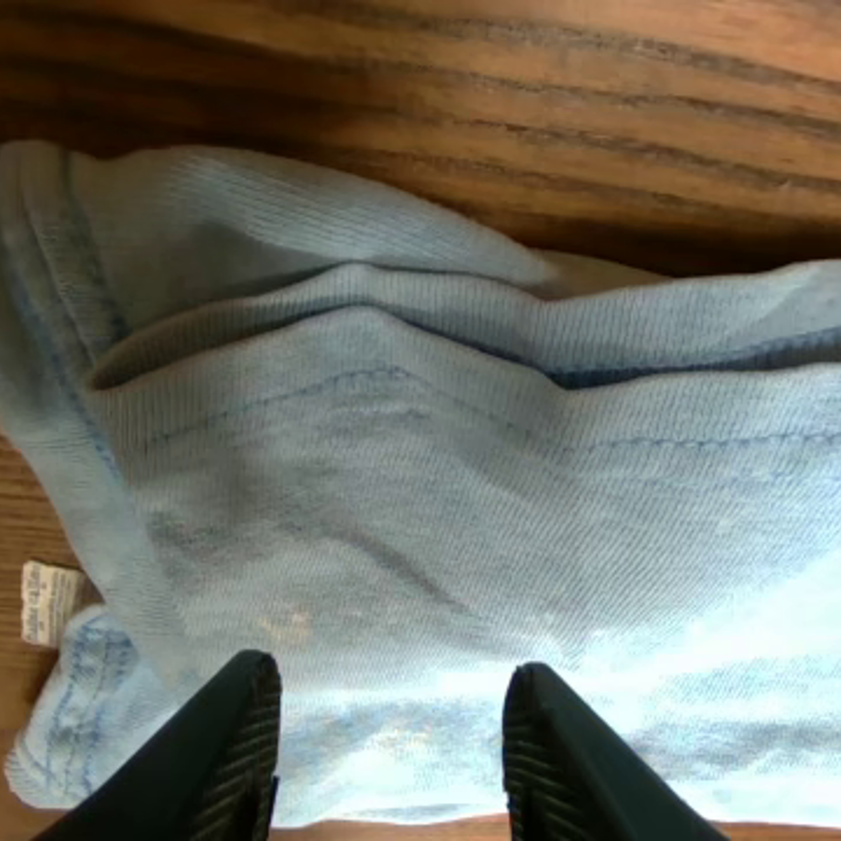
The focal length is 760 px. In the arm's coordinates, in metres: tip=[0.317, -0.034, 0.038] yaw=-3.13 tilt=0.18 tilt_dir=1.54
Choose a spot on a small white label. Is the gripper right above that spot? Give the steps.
Small white label: pixel (50, 582)
Going straight down, the gripper lands at: (394, 490)
Offset right in the image ≈ -0.070 m
Offset up in the image ≈ -0.034 m
Image right, in the arm's axes = (cos(yaw), sin(yaw)) = (cos(-3.13), sin(-3.13)) = (-1.000, -0.012)
Image up, in the arm's axes = (-sin(yaw), cos(yaw)) = (0.012, -1.000)
Move = offset right × image right + offset up × image up = -0.070 × (-1.000, -0.012) + (-0.034) × (0.012, -1.000) = (0.070, 0.035) m
Target = tip + move = (0.317, -0.034) + (0.070, 0.035) = (0.387, 0.001) m
Length of the move = √(0.070² + 0.035²) = 0.078 m
Lined up (within 0.02 m)? 0.078 ≥ 0.02, so no
